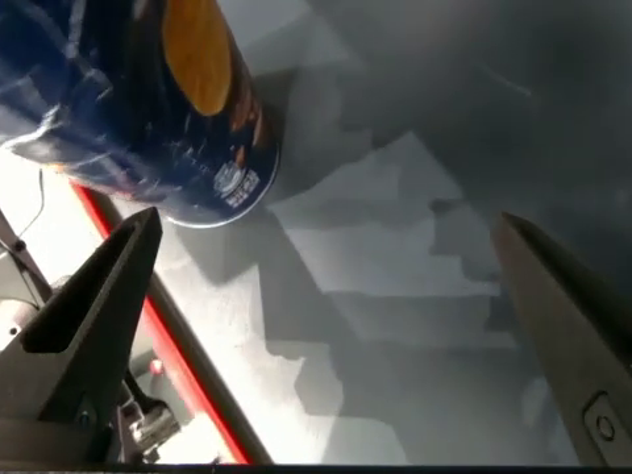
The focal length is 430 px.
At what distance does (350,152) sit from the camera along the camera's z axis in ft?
0.659

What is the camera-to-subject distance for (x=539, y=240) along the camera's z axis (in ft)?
0.336

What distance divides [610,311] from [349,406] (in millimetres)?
124

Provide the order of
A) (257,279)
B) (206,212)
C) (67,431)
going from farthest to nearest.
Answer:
1. (257,279)
2. (206,212)
3. (67,431)

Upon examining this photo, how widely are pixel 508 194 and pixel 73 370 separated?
0.592 feet

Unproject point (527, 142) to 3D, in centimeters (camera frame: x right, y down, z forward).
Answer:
(9.4, -4.2, 19.5)

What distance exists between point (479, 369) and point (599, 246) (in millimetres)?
72

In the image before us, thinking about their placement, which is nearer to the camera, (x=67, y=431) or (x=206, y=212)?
(x=67, y=431)

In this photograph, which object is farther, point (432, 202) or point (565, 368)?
point (432, 202)

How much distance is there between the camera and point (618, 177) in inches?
7.26

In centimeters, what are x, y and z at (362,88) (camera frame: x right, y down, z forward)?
(2.2, -7.0, 20.4)

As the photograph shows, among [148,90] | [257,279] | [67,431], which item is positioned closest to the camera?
[67,431]

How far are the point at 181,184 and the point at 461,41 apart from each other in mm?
153

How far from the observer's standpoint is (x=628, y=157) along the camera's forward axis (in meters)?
0.184

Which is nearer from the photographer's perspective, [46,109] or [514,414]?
[46,109]

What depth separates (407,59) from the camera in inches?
8.05

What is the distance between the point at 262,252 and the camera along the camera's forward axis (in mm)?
199

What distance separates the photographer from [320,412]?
0.186 m

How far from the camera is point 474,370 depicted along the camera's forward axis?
0.184m

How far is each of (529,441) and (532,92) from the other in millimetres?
150

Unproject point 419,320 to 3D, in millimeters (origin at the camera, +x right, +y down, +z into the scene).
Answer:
(44, 36, 188)

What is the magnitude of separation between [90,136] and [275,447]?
0.153 meters

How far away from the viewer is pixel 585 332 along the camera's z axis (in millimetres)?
82
